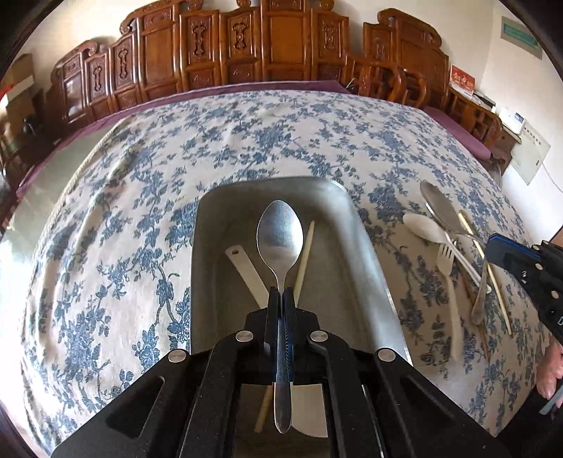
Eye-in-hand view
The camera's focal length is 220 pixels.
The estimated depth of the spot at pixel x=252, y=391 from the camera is thirteen centimetres.
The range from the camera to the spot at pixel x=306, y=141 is thirty-two centimetres.
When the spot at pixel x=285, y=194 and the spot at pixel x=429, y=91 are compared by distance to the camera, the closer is the spot at pixel x=285, y=194.
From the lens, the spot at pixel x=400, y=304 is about seventeen centimetres away.
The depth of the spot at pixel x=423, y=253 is twenty centimetres.
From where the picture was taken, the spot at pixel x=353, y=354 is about seven centimetres away.
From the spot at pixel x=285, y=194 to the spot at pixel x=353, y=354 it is fifteen centimetres.
